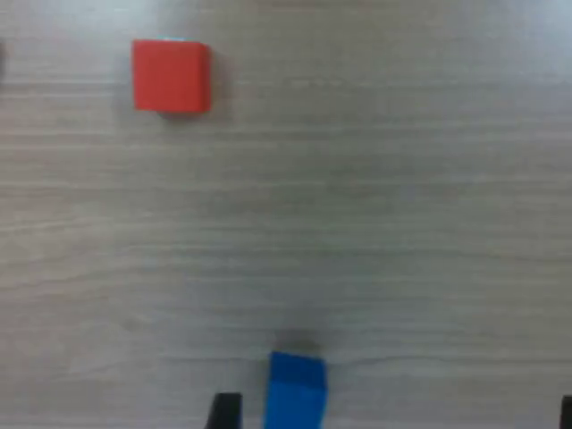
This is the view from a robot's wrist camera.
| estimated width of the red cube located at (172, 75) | 3.2 cm |
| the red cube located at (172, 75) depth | 20.5 cm |
